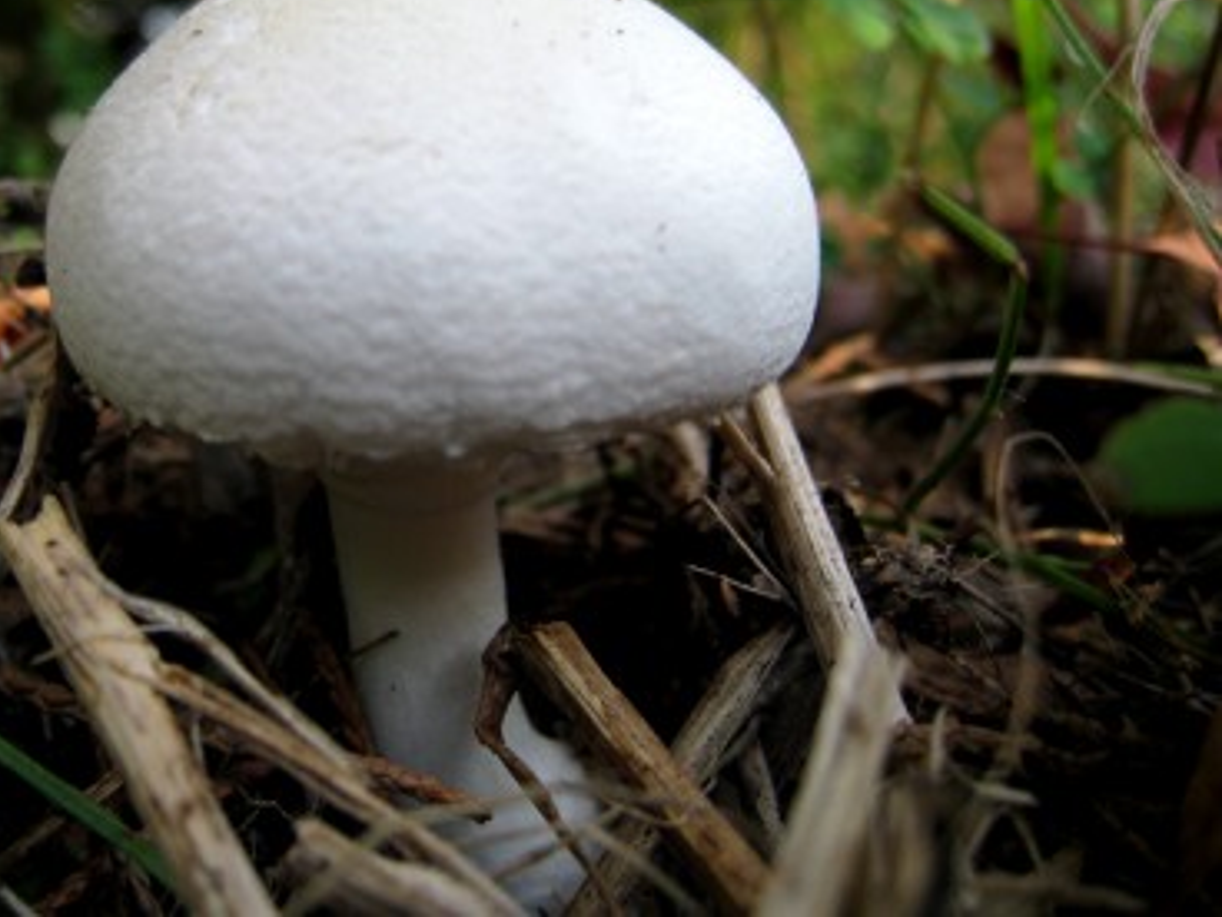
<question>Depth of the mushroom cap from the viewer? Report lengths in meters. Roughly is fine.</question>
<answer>0.15m</answer>
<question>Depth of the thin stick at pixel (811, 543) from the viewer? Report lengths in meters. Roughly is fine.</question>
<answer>0.18m</answer>
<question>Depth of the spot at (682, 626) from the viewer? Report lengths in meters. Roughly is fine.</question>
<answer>0.20m</answer>
